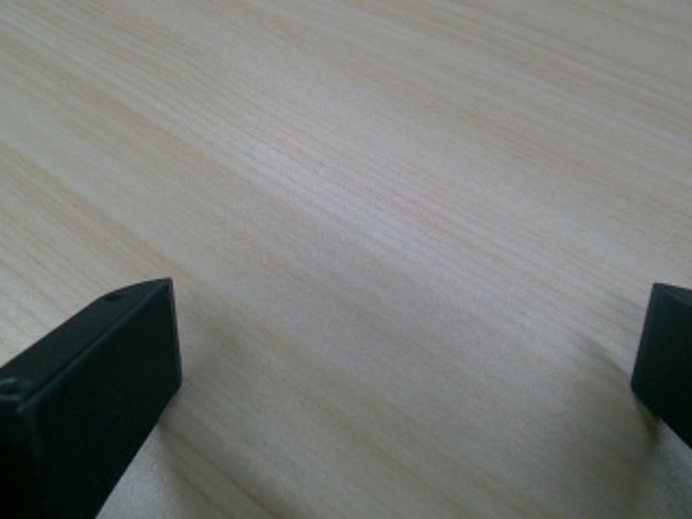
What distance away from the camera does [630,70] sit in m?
0.14

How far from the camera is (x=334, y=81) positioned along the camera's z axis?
0.447 feet

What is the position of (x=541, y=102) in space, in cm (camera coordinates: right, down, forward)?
(5.5, -4.4, 13.0)

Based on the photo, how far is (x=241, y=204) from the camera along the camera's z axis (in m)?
0.12

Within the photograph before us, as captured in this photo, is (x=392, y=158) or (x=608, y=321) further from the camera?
(x=392, y=158)

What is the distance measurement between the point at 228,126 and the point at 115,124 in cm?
3.1

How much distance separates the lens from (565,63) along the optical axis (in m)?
0.14

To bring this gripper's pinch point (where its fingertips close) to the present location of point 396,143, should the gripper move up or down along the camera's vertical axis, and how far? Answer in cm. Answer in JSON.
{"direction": "up", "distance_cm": 3.7}

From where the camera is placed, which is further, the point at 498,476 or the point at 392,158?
the point at 392,158

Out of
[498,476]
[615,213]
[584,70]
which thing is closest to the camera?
[498,476]

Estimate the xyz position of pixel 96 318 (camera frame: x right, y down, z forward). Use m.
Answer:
(-0.035, 0.008, 0.066)

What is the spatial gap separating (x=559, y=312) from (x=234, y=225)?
0.08m

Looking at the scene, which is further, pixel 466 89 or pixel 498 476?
pixel 466 89

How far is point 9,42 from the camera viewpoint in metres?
0.15

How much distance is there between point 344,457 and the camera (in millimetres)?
91

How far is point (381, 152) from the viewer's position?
12.4cm

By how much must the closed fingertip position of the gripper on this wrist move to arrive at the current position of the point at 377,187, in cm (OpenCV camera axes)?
(-0.4, -2.5, 0.7)

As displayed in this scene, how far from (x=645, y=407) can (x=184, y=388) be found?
0.10 metres

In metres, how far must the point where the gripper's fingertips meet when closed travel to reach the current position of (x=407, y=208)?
0.02

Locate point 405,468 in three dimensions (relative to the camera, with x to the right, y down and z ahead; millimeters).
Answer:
(11, 40, 90)

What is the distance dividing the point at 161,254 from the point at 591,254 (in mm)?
102

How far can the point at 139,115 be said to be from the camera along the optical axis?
0.13 meters

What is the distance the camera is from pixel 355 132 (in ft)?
0.42

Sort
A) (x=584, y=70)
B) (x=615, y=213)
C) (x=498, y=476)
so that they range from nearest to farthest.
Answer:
(x=498, y=476), (x=615, y=213), (x=584, y=70)

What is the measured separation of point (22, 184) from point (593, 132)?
0.15 m

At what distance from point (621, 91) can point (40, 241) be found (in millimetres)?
160

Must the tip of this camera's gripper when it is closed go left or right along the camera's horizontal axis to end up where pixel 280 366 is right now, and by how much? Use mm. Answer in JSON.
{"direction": "left", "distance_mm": 26}
